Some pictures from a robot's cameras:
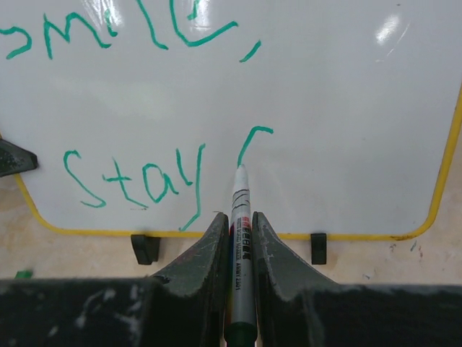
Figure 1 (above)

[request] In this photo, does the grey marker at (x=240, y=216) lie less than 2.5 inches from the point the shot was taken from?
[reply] No.
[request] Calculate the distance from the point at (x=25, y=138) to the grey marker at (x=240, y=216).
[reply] 8.5 inches.
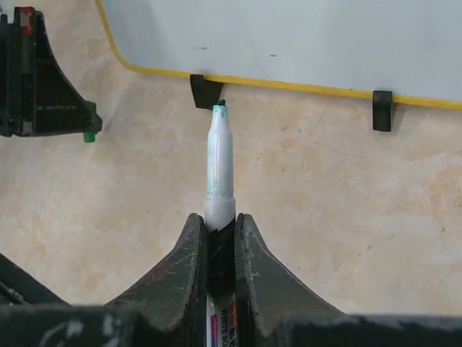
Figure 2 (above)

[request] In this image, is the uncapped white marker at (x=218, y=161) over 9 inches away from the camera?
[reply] No.
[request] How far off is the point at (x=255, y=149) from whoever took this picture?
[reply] 14.4 inches.
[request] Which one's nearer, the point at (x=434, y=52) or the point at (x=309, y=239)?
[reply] The point at (x=434, y=52).
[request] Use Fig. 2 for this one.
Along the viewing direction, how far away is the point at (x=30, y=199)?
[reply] 17.8 inches.
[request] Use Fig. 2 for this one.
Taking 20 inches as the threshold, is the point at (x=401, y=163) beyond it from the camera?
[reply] No.
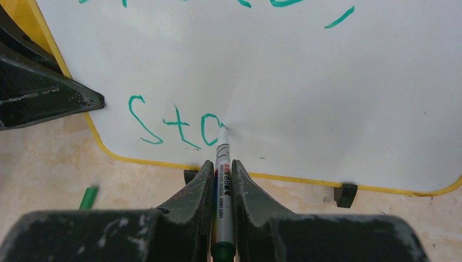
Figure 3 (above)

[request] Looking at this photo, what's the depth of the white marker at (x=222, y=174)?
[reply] 5.0 inches.
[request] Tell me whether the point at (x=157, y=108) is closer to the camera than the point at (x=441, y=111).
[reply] No.
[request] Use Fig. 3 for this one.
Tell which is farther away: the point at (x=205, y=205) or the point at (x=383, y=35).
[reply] The point at (x=383, y=35).
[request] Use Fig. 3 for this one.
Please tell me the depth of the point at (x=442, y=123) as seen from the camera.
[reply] 6.5 inches.
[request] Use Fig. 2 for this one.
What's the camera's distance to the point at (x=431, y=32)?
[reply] 10.3 inches.
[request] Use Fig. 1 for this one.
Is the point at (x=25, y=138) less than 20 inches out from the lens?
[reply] Yes.
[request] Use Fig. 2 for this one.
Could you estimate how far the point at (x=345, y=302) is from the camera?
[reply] 11.9 inches.
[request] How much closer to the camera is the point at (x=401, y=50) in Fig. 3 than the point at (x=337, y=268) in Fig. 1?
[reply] 5.3 inches.
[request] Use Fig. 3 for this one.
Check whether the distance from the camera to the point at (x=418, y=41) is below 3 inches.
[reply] No.
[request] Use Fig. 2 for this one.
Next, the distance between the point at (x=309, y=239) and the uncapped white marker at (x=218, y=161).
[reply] 8.3 inches.
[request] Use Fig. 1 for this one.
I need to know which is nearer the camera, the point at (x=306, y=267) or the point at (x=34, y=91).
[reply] The point at (x=306, y=267).
